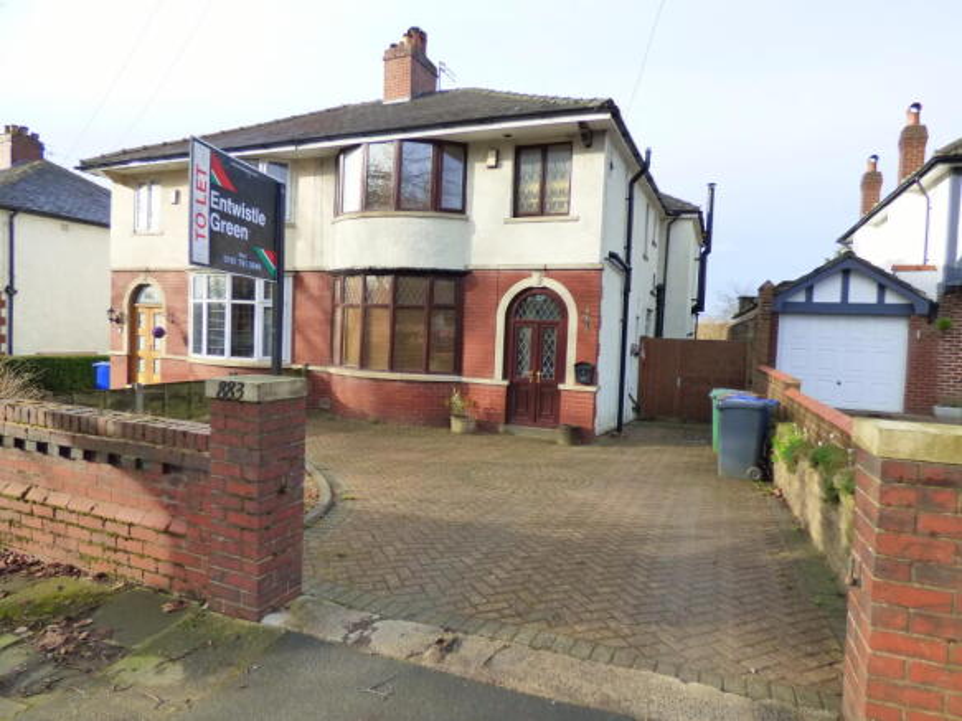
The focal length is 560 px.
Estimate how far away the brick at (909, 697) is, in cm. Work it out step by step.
Endpoints: (868, 697), (951, 696)
Actual span: about 29.5 cm
Span in pixels = sqrt((951 - 868)^2 + (697 - 696)^2) = 83 px
Depth = focal length * actual span / span in pixels = 560 * 29.5 / 83 = 199.0 cm
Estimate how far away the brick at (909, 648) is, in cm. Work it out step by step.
Endpoints: (872, 639), (957, 646)
Actual span: about 30.4 cm
Span in pixels = sqrt((957 - 872)^2 + (646 - 639)^2) = 85 px
Depth = focal length * actual span / span in pixels = 560 * 30.4 / 85 = 200.3 cm
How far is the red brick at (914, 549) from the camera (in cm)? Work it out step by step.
Endpoints: (876, 546), (961, 550)
Actual span: about 30.2 cm
Span in pixels = sqrt((961 - 876)^2 + (550 - 546)^2) = 85 px
Depth = focal length * actual span / span in pixels = 560 * 30.2 / 85 = 199.0 cm
